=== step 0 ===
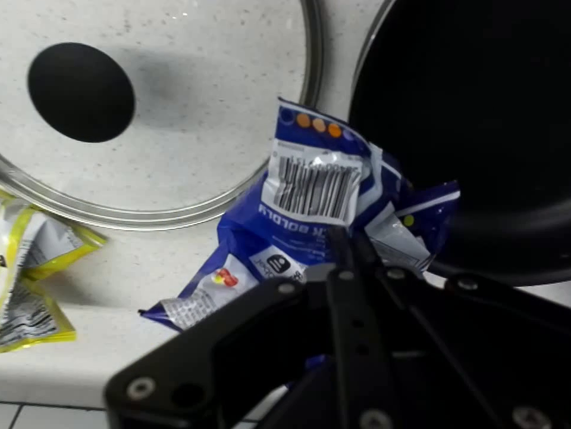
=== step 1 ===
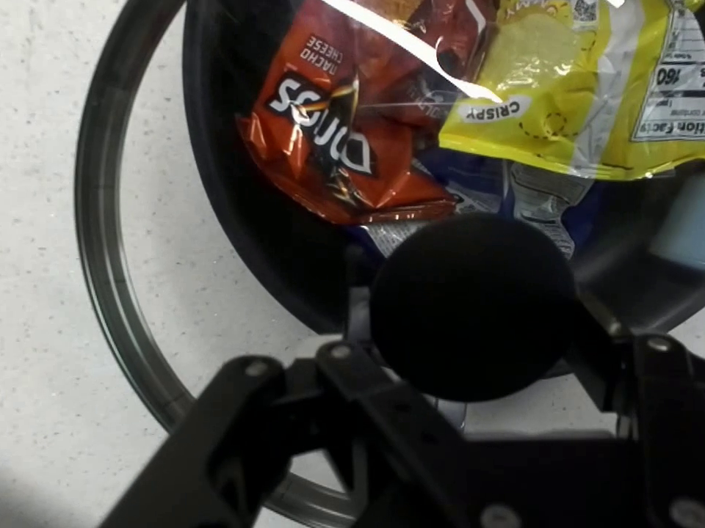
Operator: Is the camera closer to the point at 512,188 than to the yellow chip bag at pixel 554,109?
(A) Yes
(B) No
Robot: (B)
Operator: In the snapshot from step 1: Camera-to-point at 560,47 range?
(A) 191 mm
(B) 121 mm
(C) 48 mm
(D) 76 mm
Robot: (A)
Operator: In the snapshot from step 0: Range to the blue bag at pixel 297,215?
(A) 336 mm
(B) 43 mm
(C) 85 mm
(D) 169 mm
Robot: (D)
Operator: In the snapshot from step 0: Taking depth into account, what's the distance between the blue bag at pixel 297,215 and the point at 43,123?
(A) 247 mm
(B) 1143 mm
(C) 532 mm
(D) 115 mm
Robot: (A)
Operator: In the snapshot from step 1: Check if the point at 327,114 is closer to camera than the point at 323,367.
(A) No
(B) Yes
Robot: (A)
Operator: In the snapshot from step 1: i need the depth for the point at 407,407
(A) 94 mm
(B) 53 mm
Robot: (A)
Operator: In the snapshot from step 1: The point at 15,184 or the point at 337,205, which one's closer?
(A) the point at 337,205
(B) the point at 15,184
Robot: (A)
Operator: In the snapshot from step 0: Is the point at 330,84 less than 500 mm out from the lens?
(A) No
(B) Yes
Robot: (B)
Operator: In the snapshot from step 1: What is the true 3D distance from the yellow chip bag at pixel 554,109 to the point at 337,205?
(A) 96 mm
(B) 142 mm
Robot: (A)
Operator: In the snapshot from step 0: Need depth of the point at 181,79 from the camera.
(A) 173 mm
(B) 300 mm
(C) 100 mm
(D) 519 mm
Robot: (B)
